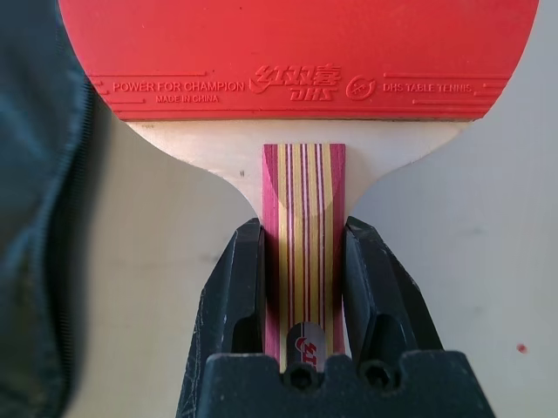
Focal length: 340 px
camera depth of the spot at pixel (36, 370): 6 inches
camera depth of the spot at pixel (350, 66): 4 inches
camera depth of the spot at pixel (204, 333): 3 inches
camera depth of the spot at pixel (278, 192): 4 inches
